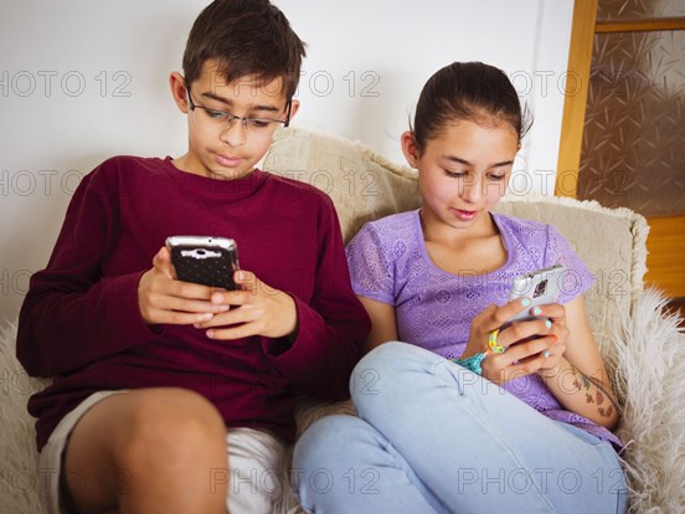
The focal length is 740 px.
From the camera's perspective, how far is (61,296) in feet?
3.46

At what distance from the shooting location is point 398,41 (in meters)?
1.64

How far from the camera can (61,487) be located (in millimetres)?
921

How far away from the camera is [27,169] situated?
1.46 meters

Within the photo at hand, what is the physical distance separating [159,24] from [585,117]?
122 centimetres

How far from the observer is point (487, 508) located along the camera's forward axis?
0.96m

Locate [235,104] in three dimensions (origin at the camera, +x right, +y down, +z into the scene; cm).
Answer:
(-16, -23, 109)

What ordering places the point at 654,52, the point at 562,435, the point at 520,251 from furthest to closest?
the point at 654,52 > the point at 520,251 > the point at 562,435

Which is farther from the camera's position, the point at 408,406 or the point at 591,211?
the point at 591,211

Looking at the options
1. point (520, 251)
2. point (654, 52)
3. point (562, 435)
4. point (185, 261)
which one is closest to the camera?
point (185, 261)

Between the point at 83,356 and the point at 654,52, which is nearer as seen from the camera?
the point at 83,356

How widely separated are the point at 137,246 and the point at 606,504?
2.56 feet

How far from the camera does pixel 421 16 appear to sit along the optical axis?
1.65m

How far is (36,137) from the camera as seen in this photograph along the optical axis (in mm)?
1441

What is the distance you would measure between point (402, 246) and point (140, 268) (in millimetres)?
461

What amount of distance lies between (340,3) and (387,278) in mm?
639

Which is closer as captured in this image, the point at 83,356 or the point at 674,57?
the point at 83,356

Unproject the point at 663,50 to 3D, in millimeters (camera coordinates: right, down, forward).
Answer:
(941, -606, 2164)

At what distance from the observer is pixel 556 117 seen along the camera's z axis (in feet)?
6.21

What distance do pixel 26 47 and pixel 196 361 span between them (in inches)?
29.3

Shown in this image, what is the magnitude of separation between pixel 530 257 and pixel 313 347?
1.51 ft

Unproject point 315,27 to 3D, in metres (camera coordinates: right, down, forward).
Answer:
(-0.06, -0.48, 1.54)

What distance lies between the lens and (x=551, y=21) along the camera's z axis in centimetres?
180
